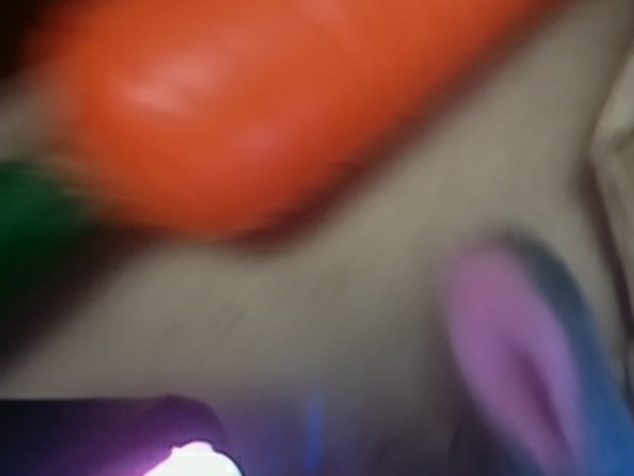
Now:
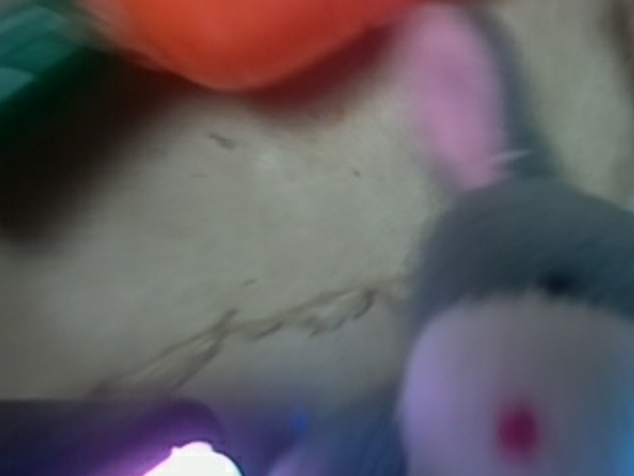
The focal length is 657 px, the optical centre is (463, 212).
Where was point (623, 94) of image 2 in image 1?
[593, 253]
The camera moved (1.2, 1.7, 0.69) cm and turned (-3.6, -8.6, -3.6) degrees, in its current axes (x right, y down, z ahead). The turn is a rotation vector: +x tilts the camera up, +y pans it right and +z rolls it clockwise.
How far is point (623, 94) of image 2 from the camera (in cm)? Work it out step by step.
In image 1: (593, 253)
Lens distortion: small
Corrected for the turn = (593, 253) rotated by (3.6, 8.6, 3.6) degrees = (697, 224)
Shift in y = 224 − 94 = 130 px
Pixels from centre = 224 − 212 = 12 px
Depth = (focal length × move down − pixels from centre × move ahead) / shift = (657 × 1.7 − 12 × 0.69) / 130 = (1116.9 − 8.28) / 130 = 1108.62 / 130 = 8.5 cm
